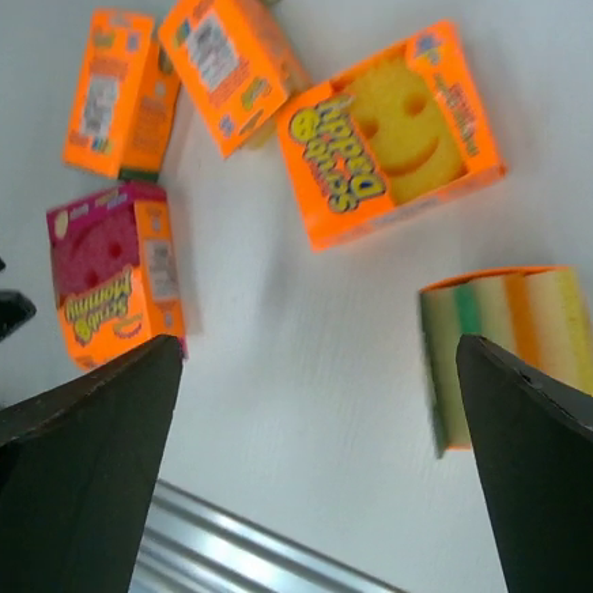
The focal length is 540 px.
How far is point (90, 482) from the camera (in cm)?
9.3
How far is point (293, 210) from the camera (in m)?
0.418
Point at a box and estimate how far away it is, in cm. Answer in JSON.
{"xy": [113, 253], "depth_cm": 43.6}
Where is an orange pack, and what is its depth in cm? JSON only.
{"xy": [128, 89], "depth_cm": 42.5}
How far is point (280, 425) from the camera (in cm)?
41.3
